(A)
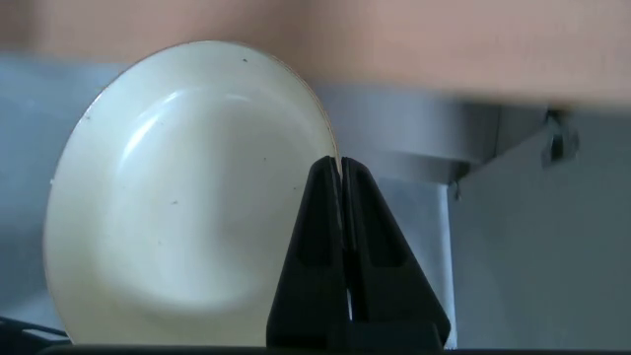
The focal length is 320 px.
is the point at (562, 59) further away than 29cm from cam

no

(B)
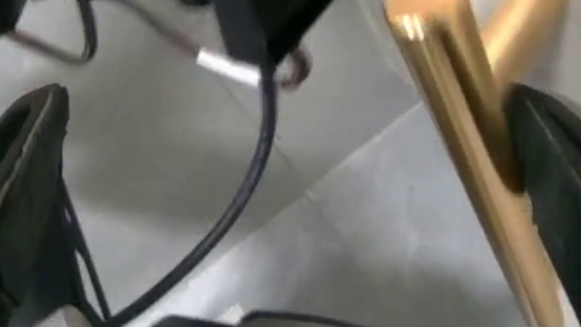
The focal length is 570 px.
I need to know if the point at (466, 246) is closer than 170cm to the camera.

yes

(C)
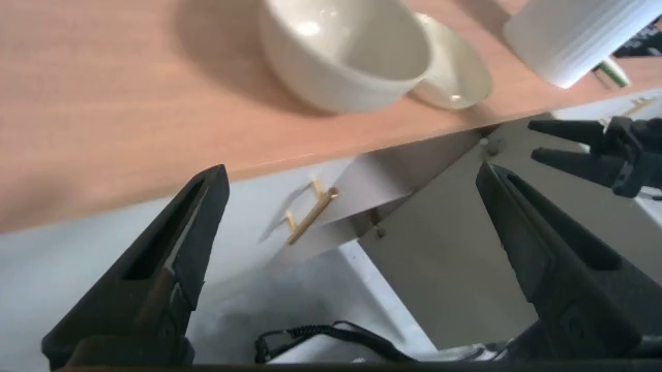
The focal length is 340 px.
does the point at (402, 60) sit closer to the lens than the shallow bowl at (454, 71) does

yes

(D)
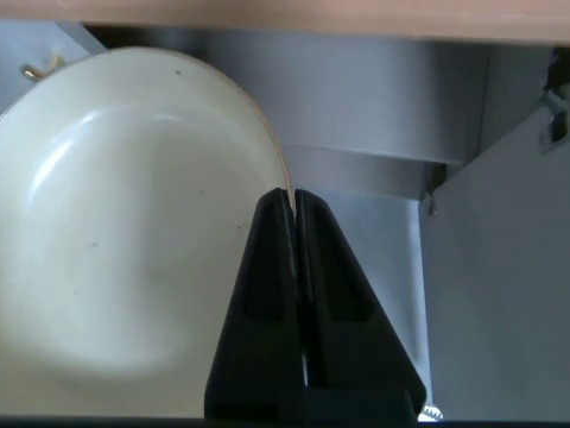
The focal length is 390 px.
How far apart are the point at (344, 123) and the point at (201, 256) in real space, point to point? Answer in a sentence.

The point at (344, 123) and the point at (201, 256) are 40.9cm apart.

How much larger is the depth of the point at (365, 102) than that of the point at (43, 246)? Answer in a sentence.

The depth of the point at (365, 102) exceeds that of the point at (43, 246) by 35.8cm.

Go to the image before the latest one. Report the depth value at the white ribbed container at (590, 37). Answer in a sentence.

The camera sees the white ribbed container at (590, 37) at a depth of 49.6cm.

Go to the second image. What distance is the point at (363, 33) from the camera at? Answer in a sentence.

The range from the camera to the point at (363, 33) is 74.5cm.

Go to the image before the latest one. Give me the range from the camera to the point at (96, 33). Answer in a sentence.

The range from the camera to the point at (96, 33) is 23.8cm.

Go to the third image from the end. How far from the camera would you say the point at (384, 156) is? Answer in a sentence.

From the lens, the point at (384, 156) is about 90.2cm away.

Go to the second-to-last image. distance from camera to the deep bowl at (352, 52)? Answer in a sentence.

Seen from the camera, the deep bowl at (352, 52) lies at a depth of 33.7cm.

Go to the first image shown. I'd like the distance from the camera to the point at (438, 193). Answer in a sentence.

The z-distance from the camera to the point at (438, 193) is 82.3cm.

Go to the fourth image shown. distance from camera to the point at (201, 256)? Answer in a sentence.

In camera coordinates, the point at (201, 256) has a depth of 17.7cm.

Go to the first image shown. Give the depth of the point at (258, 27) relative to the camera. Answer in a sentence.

The distance between the camera and the point at (258, 27) comes out to 21.5cm.

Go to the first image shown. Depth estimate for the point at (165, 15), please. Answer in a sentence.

Measured from the camera, the point at (165, 15) is 23.8cm away.

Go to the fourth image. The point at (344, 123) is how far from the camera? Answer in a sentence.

The depth of the point at (344, 123) is 54.0cm.

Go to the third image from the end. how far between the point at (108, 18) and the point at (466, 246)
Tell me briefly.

Straight-line distance, the point at (108, 18) to the point at (466, 246): 55.1cm.

